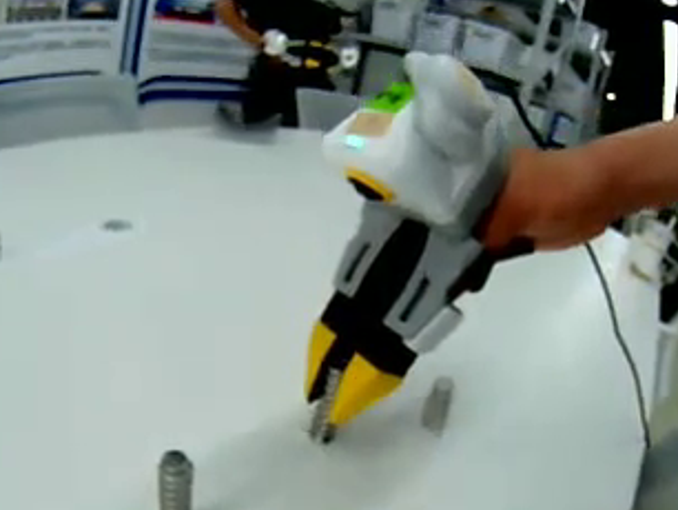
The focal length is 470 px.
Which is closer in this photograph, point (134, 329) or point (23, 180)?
point (134, 329)

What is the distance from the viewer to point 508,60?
8.182ft

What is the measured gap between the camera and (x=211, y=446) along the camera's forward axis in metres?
0.258

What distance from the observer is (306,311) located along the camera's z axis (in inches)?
17.05

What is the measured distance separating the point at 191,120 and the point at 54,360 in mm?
2467

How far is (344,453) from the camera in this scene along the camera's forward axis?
0.280m

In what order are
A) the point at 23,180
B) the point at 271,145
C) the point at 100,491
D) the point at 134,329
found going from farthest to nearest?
the point at 271,145 → the point at 23,180 → the point at 134,329 → the point at 100,491

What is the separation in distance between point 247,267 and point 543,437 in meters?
0.335

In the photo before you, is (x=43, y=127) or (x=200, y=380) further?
(x=43, y=127)

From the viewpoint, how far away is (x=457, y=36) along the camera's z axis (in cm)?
253.2

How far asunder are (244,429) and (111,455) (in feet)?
0.285

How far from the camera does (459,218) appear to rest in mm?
221

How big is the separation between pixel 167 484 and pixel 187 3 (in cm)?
255.3

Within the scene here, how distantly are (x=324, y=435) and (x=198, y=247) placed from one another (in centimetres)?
30.3

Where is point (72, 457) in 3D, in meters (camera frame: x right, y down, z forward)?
(-0.154, 0.110, 0.220)

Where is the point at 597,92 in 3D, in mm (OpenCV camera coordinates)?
(2134, -1486, 3367)

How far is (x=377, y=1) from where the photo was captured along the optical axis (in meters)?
2.728

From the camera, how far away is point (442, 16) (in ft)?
8.361

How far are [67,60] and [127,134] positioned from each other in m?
1.196

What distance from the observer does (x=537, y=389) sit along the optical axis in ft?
1.349

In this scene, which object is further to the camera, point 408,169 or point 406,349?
point 406,349

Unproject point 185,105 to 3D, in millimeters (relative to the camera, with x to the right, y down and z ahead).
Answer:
(-817, -869, 2438)

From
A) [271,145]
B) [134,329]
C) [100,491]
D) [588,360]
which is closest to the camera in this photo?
[100,491]
